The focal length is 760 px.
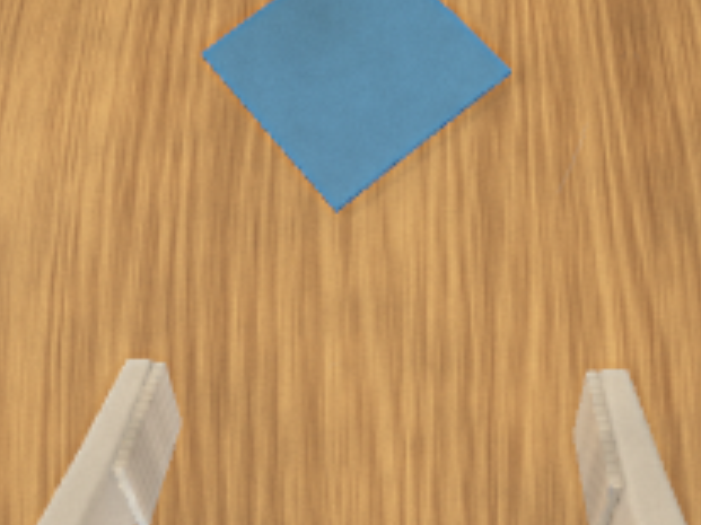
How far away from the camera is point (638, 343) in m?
0.232

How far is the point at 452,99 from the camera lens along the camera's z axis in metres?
0.252

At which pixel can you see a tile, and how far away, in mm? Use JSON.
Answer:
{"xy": [353, 69], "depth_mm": 257}

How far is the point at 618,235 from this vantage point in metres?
0.241

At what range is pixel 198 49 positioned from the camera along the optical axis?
0.269 metres

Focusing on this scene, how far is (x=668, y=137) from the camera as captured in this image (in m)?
0.247

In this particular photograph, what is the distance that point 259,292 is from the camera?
247 millimetres

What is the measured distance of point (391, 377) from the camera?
237mm
